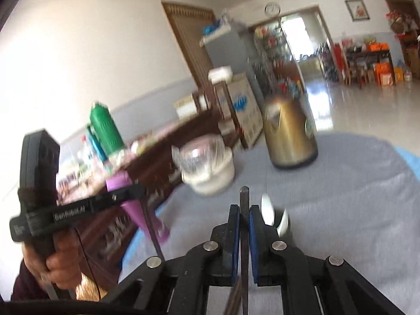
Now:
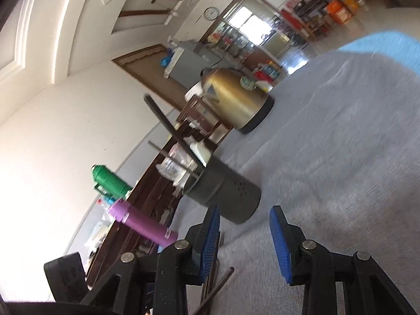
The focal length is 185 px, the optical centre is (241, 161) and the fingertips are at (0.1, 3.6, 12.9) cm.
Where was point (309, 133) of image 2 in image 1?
[354, 225]
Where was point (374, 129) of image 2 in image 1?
[402, 256]
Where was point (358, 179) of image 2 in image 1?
[381, 288]
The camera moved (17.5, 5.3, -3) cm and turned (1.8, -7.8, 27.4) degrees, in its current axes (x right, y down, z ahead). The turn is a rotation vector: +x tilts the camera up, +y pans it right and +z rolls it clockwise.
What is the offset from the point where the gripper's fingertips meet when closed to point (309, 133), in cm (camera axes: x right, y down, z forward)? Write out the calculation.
Match in image 1: (354, 225)
Lens distortion: too large to triangulate
Depth by eye ≈ 27.6 cm
Right of the camera ≈ 10.7 cm
Down from the camera ≈ -4.3 cm
From the fingertips = (right, down, depth) − fingertips = (10.7, -4.3, 27.6) − (0.1, 3.6, 12.9) = (10.6, -7.9, 14.7) cm
If I closed now, would that point be between the fingertips? no
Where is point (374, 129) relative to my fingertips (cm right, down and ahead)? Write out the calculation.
Match in image 1: (402, 256)
Lens distortion: too large to triangulate
Depth by eye ≈ 16.6 cm
Right of the camera ≈ 14.9 cm
Down from the camera ≈ -3.6 cm
From the fingertips = (right, down, depth) − fingertips = (14.9, -3.6, 16.6) − (0.1, 3.6, 12.9) = (14.8, -7.2, 3.7) cm
If I closed now, would that point be between the fingertips? no
